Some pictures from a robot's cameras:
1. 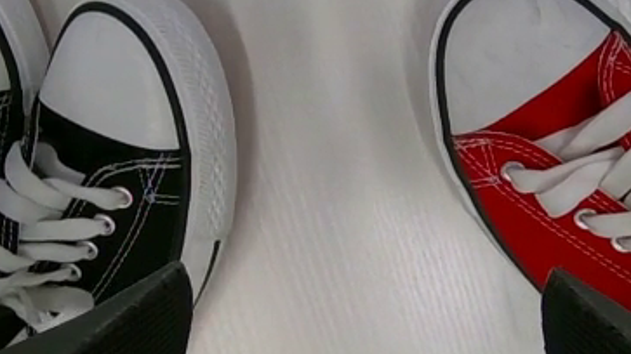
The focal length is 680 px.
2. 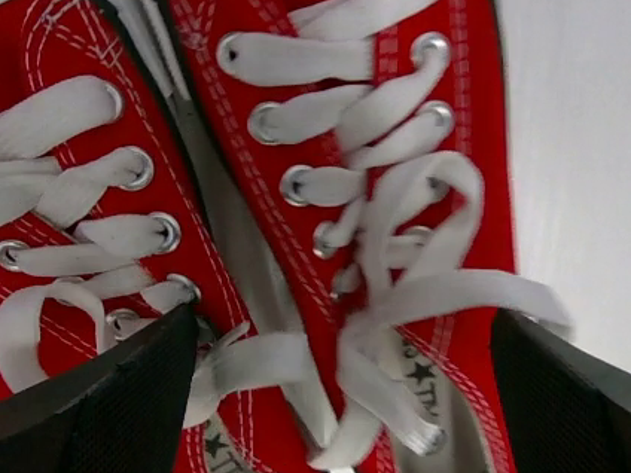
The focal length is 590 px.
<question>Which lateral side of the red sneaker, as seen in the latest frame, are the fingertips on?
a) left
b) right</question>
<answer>b) right</answer>
